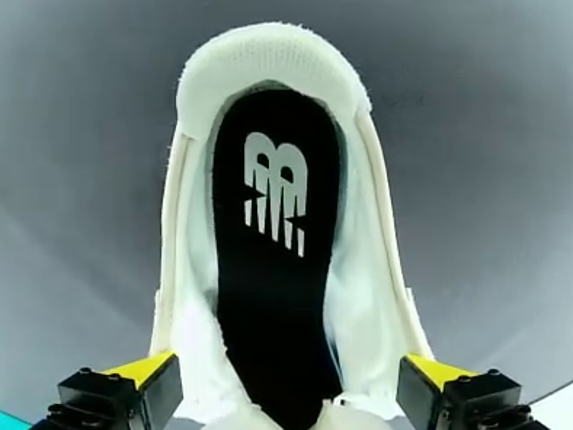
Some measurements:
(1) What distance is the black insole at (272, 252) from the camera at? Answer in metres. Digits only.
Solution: 0.151
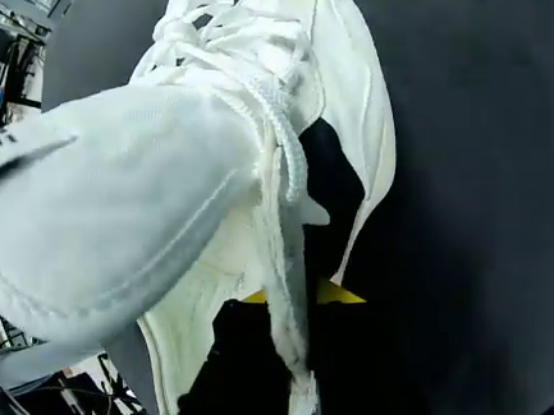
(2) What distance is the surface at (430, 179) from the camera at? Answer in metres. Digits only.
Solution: 0.172
